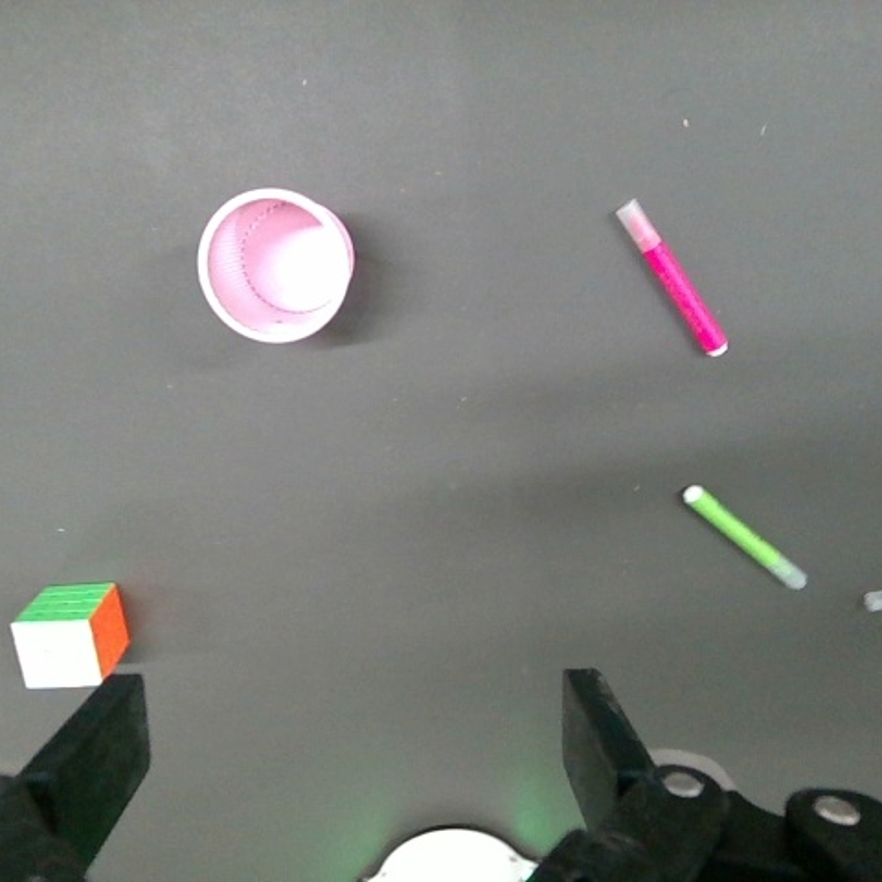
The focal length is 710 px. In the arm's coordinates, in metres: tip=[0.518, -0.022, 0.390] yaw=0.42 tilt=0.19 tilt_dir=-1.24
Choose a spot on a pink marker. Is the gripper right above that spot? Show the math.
Pink marker: pixel (660, 258)
Going straight down, the gripper lands at: (397, 386)
Error right in the image ~ 0.190 m
Error up in the image ~ 0.092 m
Image right, in the arm's axes = (cos(yaw), sin(yaw)) = (cos(0.42), sin(0.42)) = (0.913, 0.408)
Image up, in the arm's axes = (-sin(yaw), cos(yaw)) = (-0.408, 0.913)
Move = error right * image right + error up * image up = 0.190 * (0.913, 0.408) + 0.092 * (-0.408, 0.913) = (0.136, 0.162) m
Goal = tip + move = (0.518, -0.022) + (0.136, 0.162) = (0.654, 0.140) m
Distance to move = sqrt(0.136**2 + 0.162**2) = 0.212 m
Lined up (within 0.02 m)? 0.212 >= 0.02, so no
